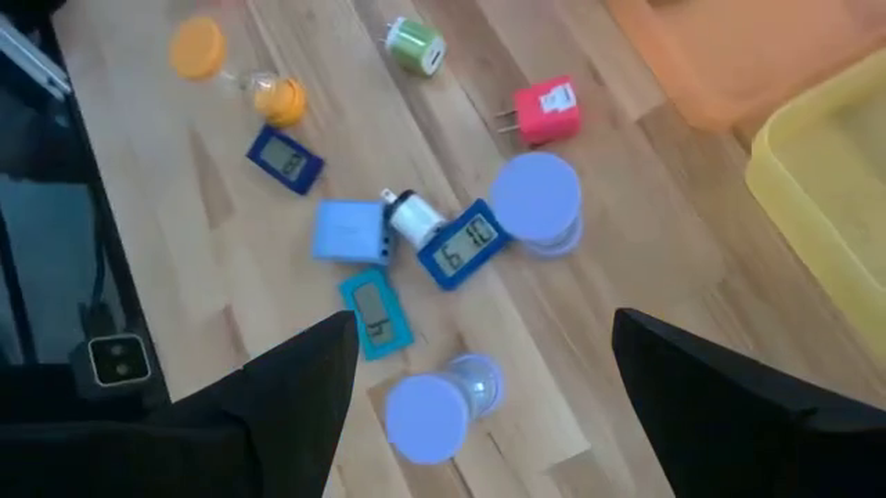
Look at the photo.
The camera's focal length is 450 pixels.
Prompt: Roughly where is the red charger relative to the camera, in centimetres? Use x forward, y right, z down for the axes and give x, y, z.
Response: (28.7, 6.1, -9.3)

Prompt: Find the displacement vector from the gripper fingertips to the teal clock, in centimetres, with components along the camera axes, x forward, y right, z down.
Response: (22.7, -7.3, 1.4)

